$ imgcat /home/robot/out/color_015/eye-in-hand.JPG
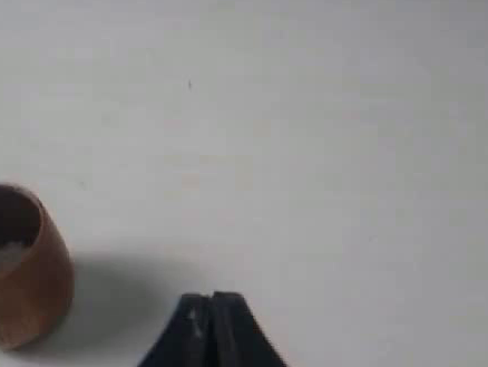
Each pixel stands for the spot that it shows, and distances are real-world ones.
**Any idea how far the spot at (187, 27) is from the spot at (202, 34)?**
approx 0.8 inches

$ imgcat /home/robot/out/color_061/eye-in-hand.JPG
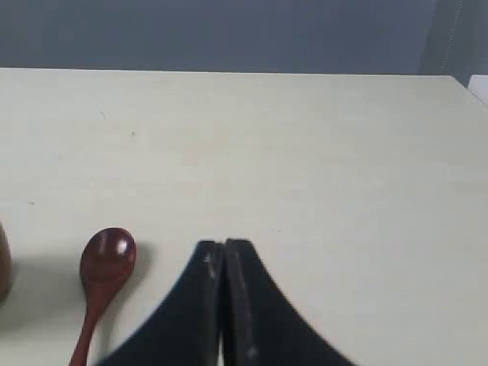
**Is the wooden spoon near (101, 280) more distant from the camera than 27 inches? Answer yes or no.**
No

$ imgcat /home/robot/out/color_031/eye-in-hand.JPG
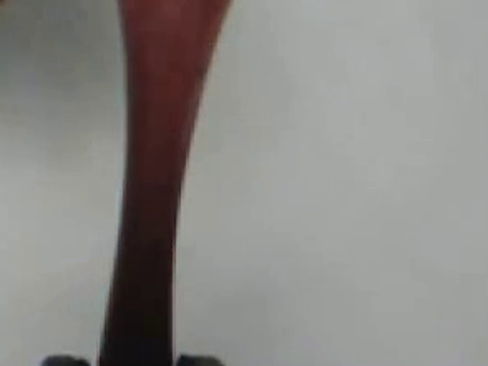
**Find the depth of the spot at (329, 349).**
It's 15.3 inches away.

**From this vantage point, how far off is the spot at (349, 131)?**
Depth: 13.1 inches.

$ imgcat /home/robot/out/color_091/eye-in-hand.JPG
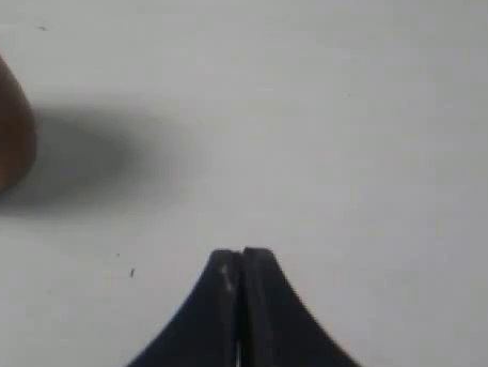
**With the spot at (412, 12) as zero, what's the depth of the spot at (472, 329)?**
Close to -4.4 inches.

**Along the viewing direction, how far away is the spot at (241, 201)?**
It's roughly 12.5 inches from the lens.

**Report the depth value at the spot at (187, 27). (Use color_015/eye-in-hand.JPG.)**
Roughly 22.1 inches from the viewpoint.

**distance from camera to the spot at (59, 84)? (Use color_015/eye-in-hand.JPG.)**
Looks like 19.5 inches.

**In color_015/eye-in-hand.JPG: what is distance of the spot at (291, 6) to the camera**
23.4 inches, roughly.

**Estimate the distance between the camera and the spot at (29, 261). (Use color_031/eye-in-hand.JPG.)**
About 9.8 inches from the camera.

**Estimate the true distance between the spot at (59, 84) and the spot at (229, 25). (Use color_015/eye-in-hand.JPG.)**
They're about 7.2 inches apart.

